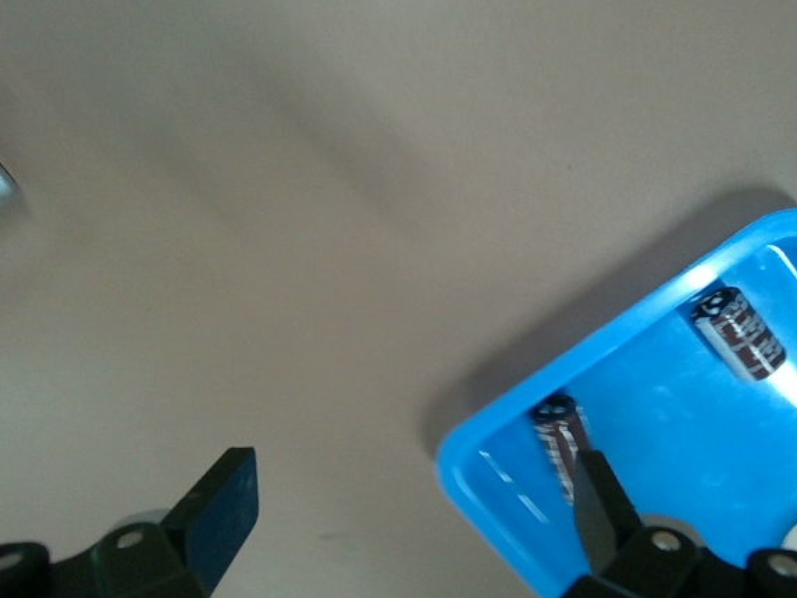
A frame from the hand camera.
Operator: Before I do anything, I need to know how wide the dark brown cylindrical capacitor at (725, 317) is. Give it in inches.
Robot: 1.1 inches.
